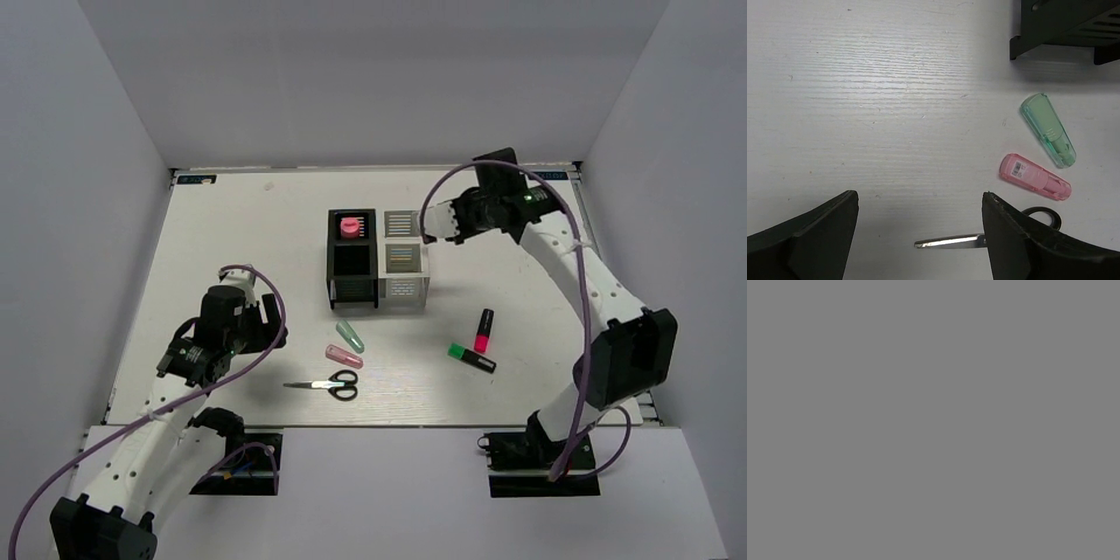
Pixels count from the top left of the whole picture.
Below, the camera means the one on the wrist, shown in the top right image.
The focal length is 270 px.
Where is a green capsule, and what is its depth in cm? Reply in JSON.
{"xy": [1046, 129], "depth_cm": 26.6}
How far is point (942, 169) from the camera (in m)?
0.259
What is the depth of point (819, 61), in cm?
22.3
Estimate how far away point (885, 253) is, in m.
0.256
